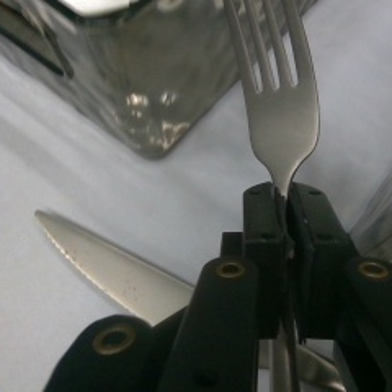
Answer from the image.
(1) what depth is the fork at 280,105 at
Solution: About 0.101m.
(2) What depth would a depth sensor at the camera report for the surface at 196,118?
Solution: About 0.167m.
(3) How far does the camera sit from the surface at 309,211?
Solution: About 0.086m.
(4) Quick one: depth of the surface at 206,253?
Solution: About 0.145m.
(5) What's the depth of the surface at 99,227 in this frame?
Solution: About 0.154m.
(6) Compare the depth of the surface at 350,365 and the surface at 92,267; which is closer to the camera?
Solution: The surface at 350,365.
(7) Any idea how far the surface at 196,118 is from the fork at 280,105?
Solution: About 0.071m.
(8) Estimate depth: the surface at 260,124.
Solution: About 0.102m.
